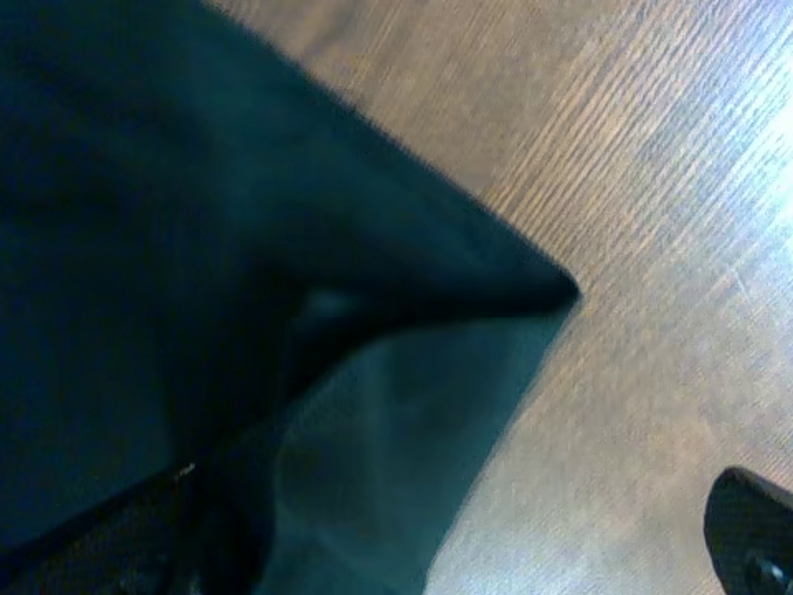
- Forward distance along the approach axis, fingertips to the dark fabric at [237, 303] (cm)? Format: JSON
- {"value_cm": 11.5}
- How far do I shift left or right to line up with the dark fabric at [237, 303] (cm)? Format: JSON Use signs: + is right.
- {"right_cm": -8.6}
